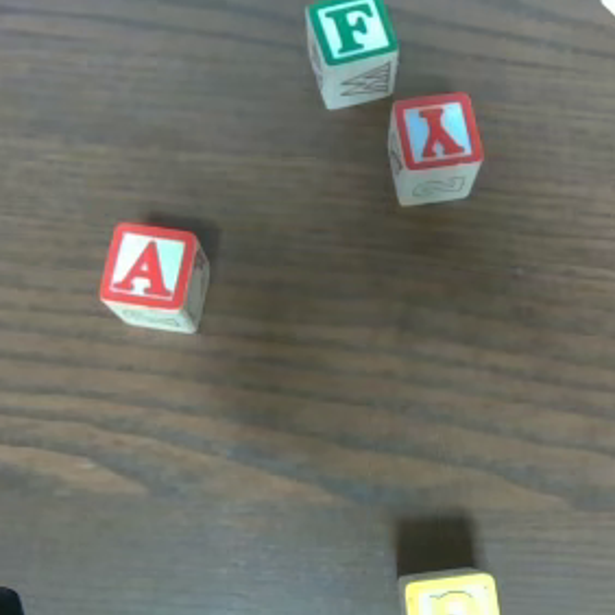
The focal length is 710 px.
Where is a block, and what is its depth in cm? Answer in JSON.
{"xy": [155, 282], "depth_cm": 24.9}
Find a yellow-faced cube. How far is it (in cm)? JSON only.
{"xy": [445, 598], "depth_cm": 23.3}
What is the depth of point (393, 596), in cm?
26.1
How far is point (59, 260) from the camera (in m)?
0.280
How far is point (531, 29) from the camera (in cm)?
31.2
